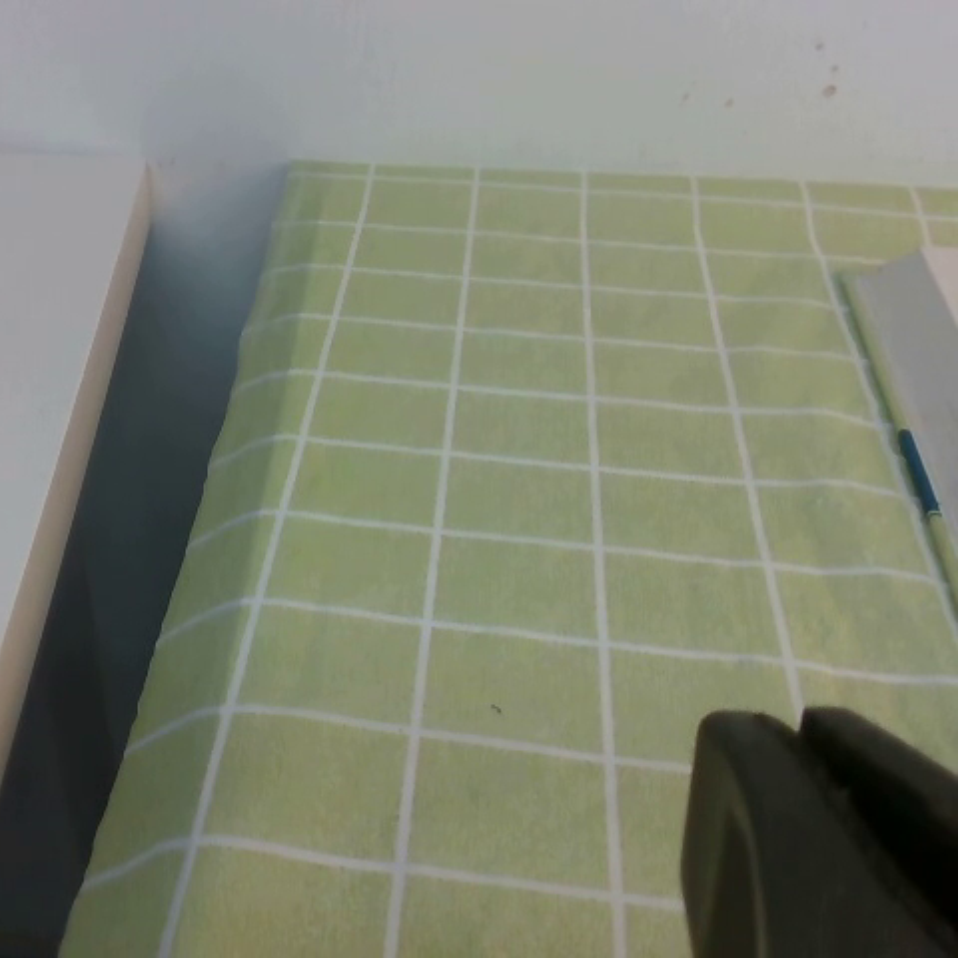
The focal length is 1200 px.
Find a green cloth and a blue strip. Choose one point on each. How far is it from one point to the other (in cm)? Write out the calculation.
Green cloth: pixel (573, 503), depth ≈ 36.0 cm
Blue strip: pixel (915, 468), depth ≈ 36.7 cm
Gap across the image ≈ 10.4 cm
Depth gap = 36.7 - 36.0 = 0.7 cm
Straight-line distance = √(gap across the image² + depth gap²) = √(10.4² + 0.7²) = 10.4 cm
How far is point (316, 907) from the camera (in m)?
0.255
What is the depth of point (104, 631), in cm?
72.8
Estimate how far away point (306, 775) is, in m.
0.281
